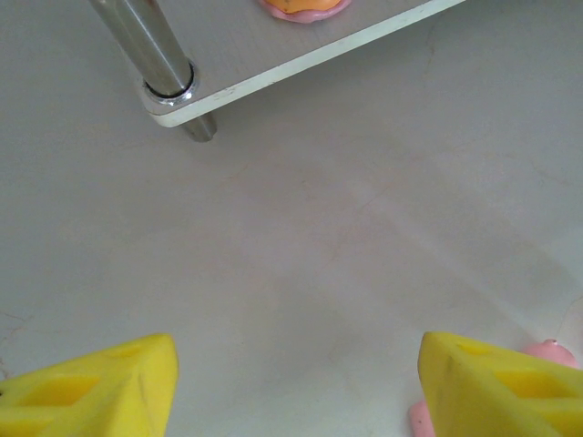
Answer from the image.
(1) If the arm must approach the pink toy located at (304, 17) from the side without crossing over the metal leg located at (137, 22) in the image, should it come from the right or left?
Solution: right
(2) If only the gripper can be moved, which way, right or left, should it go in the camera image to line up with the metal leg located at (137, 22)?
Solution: left
